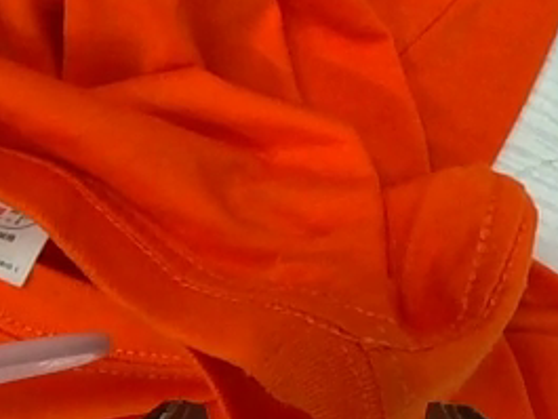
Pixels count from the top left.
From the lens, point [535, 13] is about 24 centimeters away.
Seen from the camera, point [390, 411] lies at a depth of 16 centimeters.
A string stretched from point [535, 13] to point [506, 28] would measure 1 centimeter.
